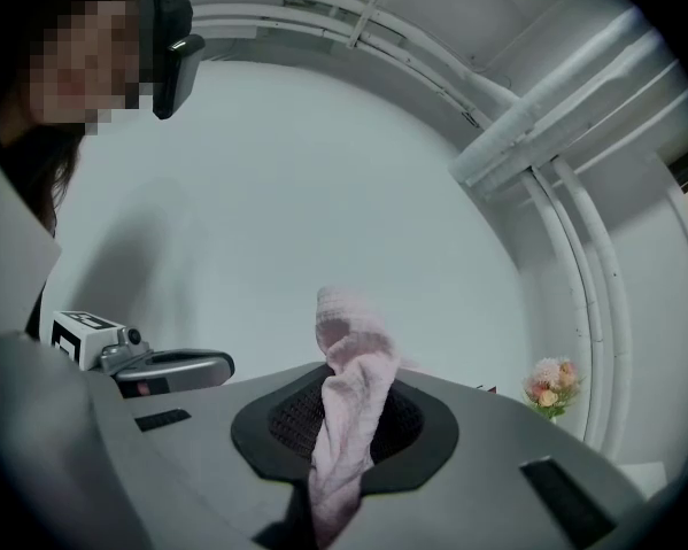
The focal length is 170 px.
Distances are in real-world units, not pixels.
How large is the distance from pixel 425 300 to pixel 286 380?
1.490 ft

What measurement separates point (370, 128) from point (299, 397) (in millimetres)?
941

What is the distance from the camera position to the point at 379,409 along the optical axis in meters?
0.076

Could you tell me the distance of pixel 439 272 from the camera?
0.505 meters

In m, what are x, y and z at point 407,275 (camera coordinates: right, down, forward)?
(0.172, 0.000, 0.456)

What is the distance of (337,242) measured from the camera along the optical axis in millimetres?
408

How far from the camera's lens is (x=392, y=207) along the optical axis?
516 mm

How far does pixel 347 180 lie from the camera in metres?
0.484

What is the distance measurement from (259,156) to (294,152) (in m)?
0.108

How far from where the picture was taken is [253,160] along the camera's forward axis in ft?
1.294

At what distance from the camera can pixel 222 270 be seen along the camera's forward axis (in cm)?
30.0

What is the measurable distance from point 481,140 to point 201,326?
1.165m

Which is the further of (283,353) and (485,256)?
(485,256)

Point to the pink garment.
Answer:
(352,408)

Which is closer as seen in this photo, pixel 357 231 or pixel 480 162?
pixel 357 231

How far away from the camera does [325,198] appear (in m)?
0.436

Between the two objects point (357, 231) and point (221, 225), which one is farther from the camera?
point (357, 231)

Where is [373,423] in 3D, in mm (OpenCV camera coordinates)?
(15, 80, 76)
